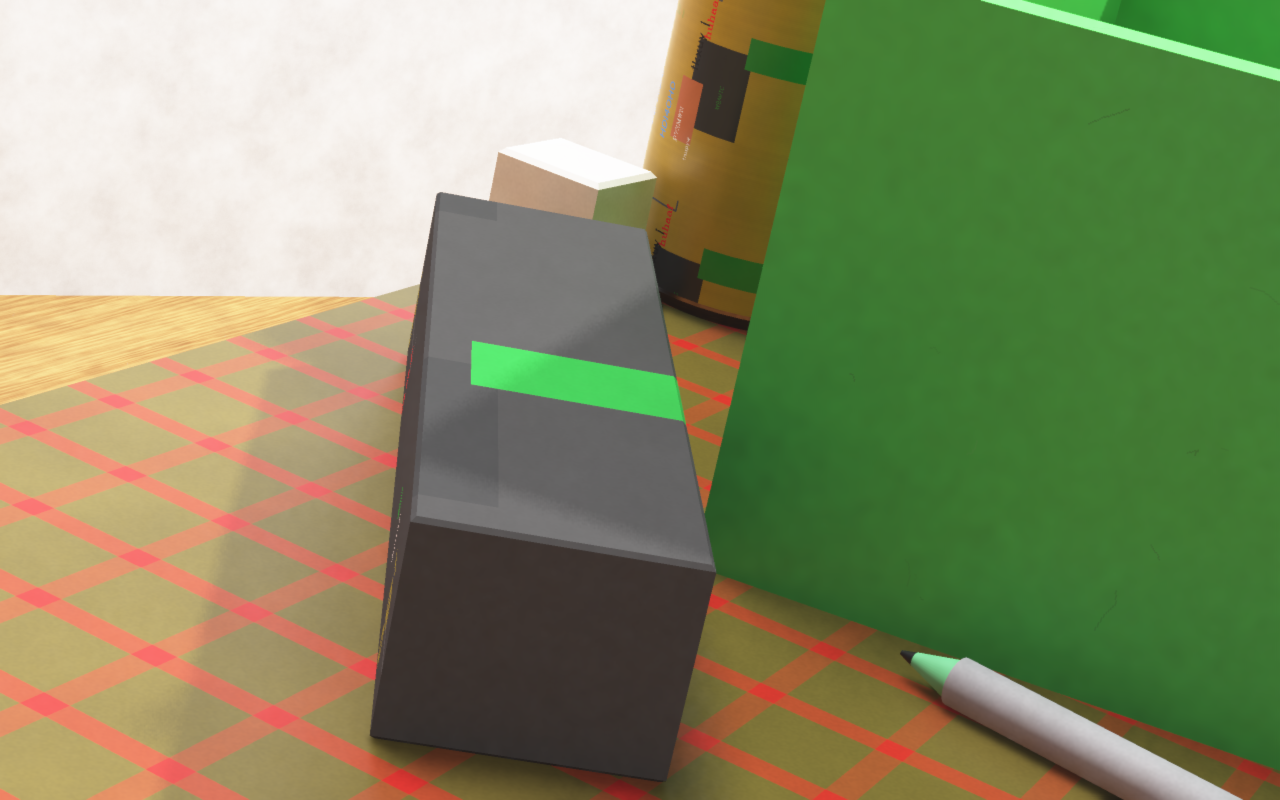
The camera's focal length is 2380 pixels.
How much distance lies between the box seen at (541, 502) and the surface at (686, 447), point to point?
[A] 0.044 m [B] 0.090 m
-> A
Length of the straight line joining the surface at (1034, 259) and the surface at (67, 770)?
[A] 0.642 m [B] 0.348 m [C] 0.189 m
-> C
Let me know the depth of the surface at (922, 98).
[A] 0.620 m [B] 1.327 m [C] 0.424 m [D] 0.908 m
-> C
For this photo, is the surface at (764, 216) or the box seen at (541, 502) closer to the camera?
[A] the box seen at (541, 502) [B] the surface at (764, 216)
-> A
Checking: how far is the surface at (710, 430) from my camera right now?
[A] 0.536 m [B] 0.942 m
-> A
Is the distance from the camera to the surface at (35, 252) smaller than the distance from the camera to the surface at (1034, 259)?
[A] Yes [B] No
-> B
